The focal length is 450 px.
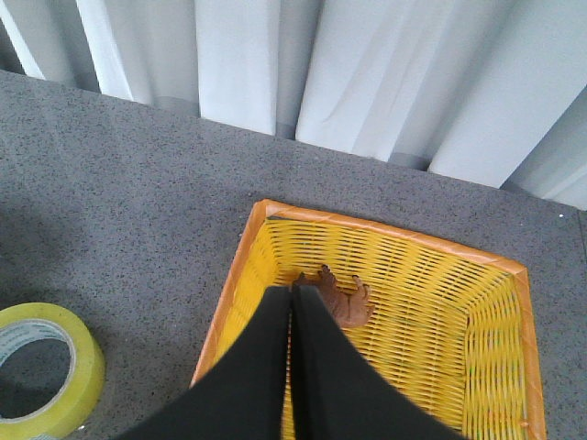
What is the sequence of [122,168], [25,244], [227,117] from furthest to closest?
[227,117], [122,168], [25,244]

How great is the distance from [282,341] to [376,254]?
397 millimetres

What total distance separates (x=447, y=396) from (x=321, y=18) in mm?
387

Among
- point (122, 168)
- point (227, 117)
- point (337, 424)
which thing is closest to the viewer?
point (337, 424)

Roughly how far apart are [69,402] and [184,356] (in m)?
0.105

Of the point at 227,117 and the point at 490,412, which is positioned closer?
the point at 490,412

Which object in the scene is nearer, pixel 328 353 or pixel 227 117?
pixel 328 353

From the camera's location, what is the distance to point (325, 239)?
0.467 meters

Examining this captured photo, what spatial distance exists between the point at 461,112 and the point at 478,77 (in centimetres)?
4.7

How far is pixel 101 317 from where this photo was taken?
44.3cm

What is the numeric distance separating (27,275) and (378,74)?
16.21 inches

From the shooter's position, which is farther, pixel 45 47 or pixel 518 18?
pixel 45 47

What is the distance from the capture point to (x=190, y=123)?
0.589 m

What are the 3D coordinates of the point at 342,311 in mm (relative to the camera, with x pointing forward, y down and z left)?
(446, 100, -51)

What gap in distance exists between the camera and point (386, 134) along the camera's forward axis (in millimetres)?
559

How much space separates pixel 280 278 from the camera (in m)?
0.478

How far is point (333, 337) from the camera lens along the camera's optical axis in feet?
0.281

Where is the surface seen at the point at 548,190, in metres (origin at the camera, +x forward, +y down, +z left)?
(0.585, -0.025, -0.330)

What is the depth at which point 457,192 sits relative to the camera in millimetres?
583

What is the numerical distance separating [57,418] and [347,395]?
36.7 centimetres

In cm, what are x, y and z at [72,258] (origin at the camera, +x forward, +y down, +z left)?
(47.2, 5.0, 22.6)

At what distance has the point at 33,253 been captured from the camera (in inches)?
18.48

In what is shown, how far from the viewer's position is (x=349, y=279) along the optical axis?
47.9 cm
